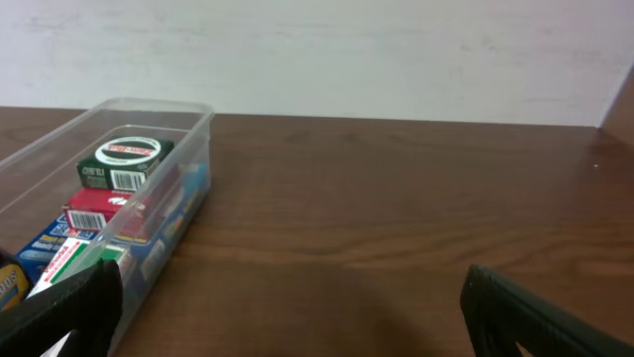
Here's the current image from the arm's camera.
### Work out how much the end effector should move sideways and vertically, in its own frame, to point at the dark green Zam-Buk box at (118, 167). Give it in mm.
left: 146 and down: 50

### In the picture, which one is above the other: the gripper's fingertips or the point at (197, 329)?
The gripper's fingertips

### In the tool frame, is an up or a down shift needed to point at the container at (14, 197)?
down

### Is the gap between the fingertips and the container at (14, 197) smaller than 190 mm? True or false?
False

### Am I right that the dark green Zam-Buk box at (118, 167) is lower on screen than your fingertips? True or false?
False

